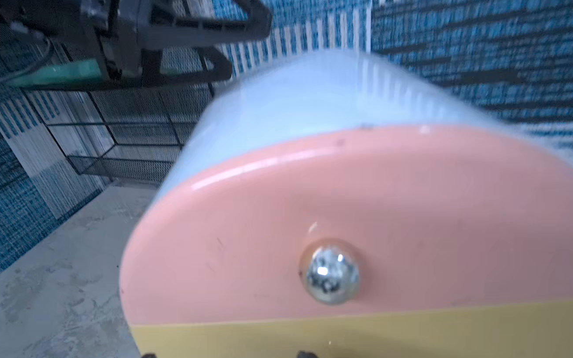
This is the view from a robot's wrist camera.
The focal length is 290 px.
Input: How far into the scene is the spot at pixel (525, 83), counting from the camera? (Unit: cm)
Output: 39.5 centimeters
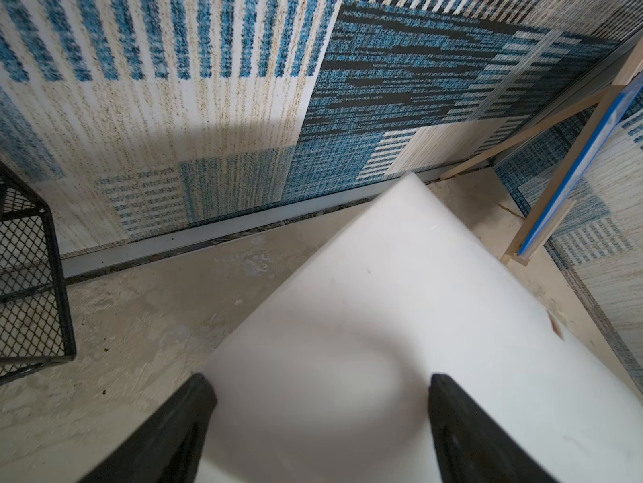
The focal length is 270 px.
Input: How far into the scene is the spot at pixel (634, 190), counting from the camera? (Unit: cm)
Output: 48.0 centimeters
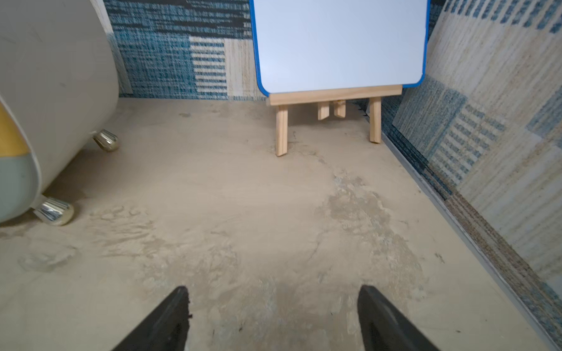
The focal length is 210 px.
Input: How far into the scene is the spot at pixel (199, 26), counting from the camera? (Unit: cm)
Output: 42.7 centimeters
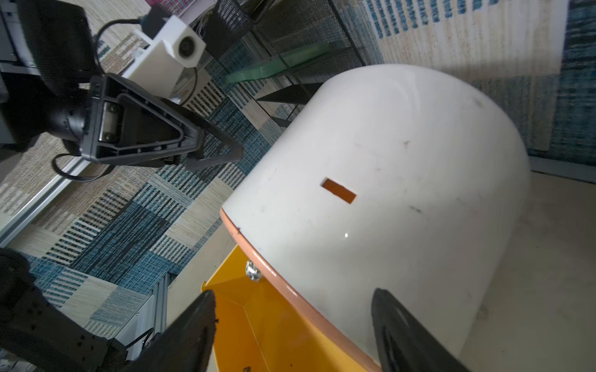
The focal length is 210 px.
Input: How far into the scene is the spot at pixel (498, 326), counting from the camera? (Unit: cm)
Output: 22.1 centimeters
